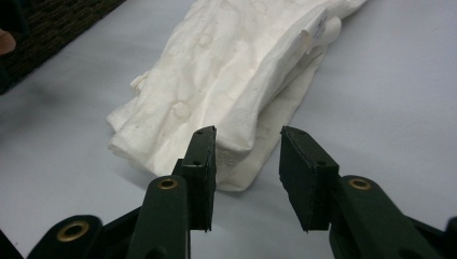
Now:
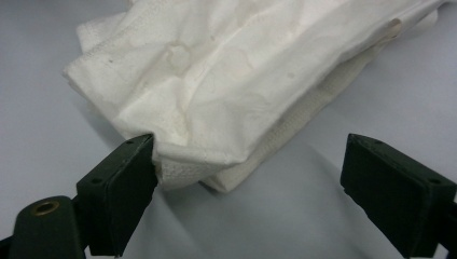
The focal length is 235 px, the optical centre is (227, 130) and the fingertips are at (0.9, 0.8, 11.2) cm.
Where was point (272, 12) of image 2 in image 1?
[235, 61]
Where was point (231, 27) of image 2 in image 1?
[210, 80]
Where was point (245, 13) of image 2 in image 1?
[216, 68]
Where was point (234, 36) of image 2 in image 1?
[214, 85]
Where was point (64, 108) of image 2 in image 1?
[106, 176]
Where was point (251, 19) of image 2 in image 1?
[222, 71]
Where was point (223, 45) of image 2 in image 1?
[209, 93]
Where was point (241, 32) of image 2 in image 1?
[219, 81]
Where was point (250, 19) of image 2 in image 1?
[221, 71]
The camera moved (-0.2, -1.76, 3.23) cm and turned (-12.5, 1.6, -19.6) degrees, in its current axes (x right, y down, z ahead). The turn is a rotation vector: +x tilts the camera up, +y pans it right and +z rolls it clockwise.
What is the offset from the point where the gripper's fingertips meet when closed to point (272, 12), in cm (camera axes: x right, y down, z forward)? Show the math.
In image 1: (235, 61)
Lens distortion: small
Corrected for the turn = (235, 61) rotated by (12.5, -1.6, 19.6) degrees = (263, 8)
Disparity in x = 263 - 272 = -9 px, too small to triangulate
Estimated depth ~ 11.6 cm
Right of the camera = (x - centre x) * depth / focal length = (272 - 227) * 11.6 / 235 = 2.2 cm
Down from the camera = (y - centre y) * depth / focal length = (12 - 130) * 11.6 / 235 = -5.8 cm
From the fingertips = (right, down, depth) - fingertips = (2.2, -5.8, 11.6) - (0.9, 0.8, 11.2) = (1.3, -6.6, 0.4) cm
Would closing now pinch that exact spot? no
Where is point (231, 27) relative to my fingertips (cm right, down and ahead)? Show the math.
In image 1: (210, 80)
Lens distortion: small
Corrected for the turn = (210, 80) rotated by (12.5, -1.6, 19.6) degrees = (230, 19)
Disparity in y = 19 - 27 = -8 px, too small to triangulate
Estimated depth ~ 11.1 cm
Right of the camera = (x - centre x) * depth / focal length = (231 - 227) * 11.1 / 235 = 0.2 cm
Down from the camera = (y - centre y) * depth / focal length = (27 - 130) * 11.1 / 235 = -4.9 cm
From the fingertips = (right, down, depth) - fingertips = (0.2, -4.9, 11.1) - (0.9, 0.8, 11.2) = (-0.7, -5.7, -0.1) cm
Would closing now pinch that exact spot? no
